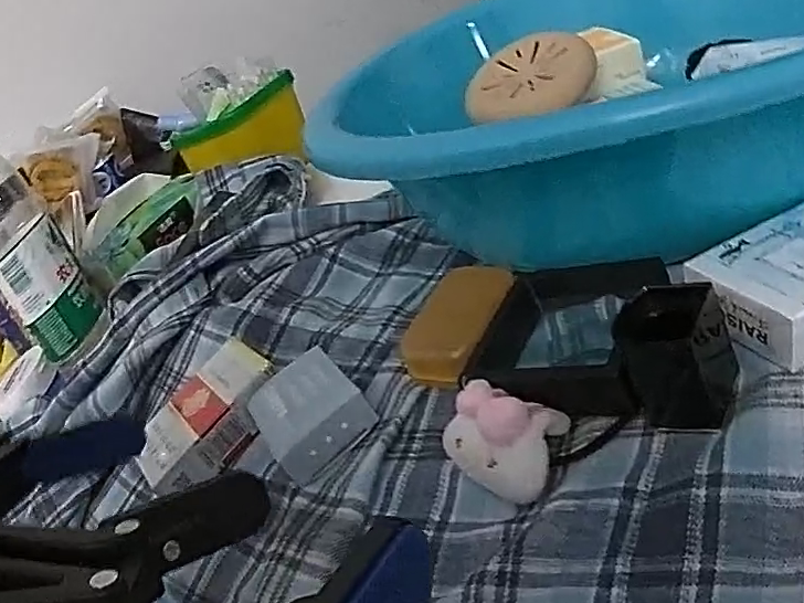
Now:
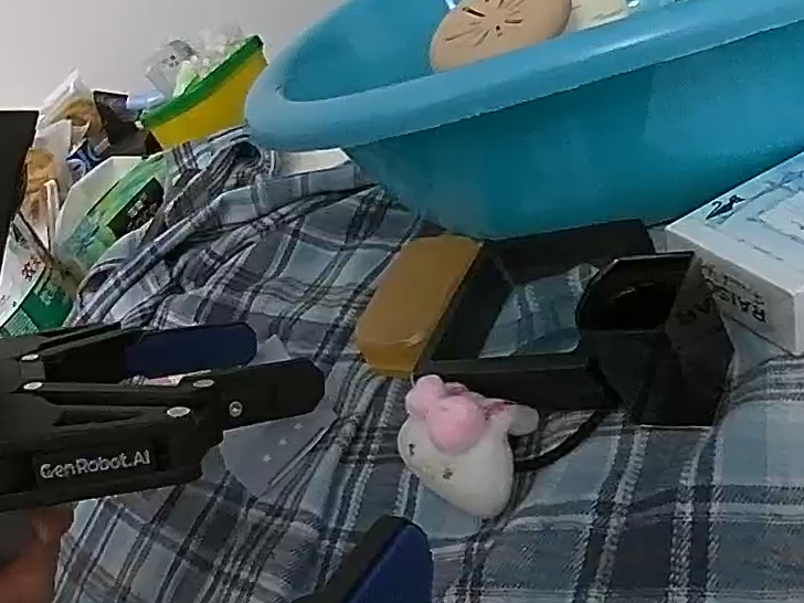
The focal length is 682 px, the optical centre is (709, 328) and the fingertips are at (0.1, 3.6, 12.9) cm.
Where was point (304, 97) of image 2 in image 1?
[358, 132]
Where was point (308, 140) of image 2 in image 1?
[365, 171]
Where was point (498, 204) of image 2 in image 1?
[532, 240]
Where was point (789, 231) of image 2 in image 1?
[788, 269]
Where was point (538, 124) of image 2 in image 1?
[572, 174]
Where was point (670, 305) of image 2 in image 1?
[692, 326]
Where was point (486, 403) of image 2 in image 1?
[527, 405]
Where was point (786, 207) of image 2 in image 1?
[787, 250]
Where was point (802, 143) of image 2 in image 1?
[802, 195]
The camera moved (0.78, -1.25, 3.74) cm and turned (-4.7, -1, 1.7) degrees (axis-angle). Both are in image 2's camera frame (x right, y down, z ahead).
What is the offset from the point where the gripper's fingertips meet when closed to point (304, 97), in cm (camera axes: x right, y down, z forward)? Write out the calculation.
Match in image 1: (358, 132)
Lens distortion: too large to triangulate
Depth by eye ≈ 25.7 cm
Right of the camera ≈ -18.4 cm
Down from the camera ≈ -10.5 cm
From the fingertips = (right, down, depth) − fingertips = (-18.4, -10.5, 25.7) − (0.1, 3.6, 12.9) = (-18.5, -14.1, 12.8) cm
Between the fingers? no
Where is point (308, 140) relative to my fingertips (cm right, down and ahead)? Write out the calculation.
Match in image 1: (365, 171)
Lens distortion: too large to triangulate
Depth by eye ≈ 17.7 cm
Right of the camera ≈ -12.3 cm
Down from the camera ≈ -5.8 cm
From the fingertips = (right, down, depth) − fingertips = (-12.3, -5.8, 17.7) − (0.1, 3.6, 12.9) = (-12.4, -9.4, 4.8) cm
Between the fingers? no
